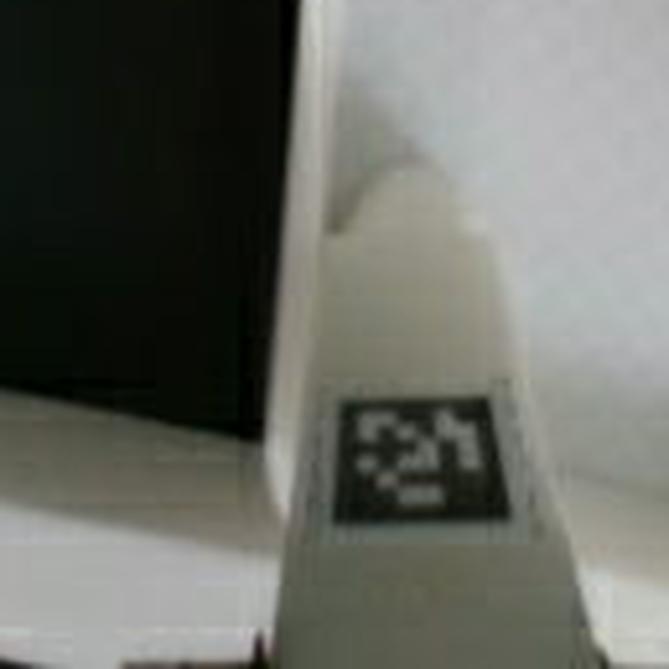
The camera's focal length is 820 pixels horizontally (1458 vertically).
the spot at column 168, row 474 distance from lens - 7 inches
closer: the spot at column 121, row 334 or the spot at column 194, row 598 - the spot at column 194, row 598
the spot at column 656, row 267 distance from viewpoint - 7 inches
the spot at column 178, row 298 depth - 7 inches
